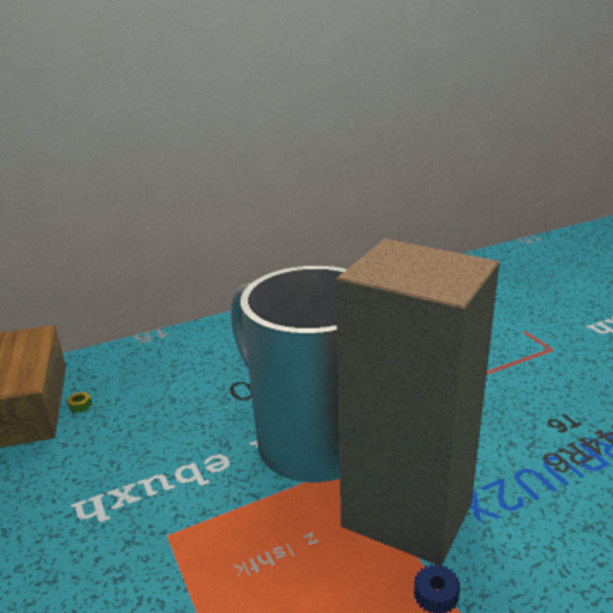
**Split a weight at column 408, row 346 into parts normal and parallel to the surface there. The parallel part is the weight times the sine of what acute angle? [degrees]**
~90°.

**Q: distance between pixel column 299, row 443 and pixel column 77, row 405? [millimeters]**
~162 mm.

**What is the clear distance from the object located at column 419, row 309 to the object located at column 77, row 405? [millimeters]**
~192 mm.

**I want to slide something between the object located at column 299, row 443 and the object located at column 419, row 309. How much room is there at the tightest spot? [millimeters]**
~9 mm.

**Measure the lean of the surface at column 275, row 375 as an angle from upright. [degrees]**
~1°.

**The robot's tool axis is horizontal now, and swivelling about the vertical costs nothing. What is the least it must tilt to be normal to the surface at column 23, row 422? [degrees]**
~0°.

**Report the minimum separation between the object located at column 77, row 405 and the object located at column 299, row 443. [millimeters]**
~101 mm.

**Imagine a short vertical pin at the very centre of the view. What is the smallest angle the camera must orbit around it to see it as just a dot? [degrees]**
~61°.

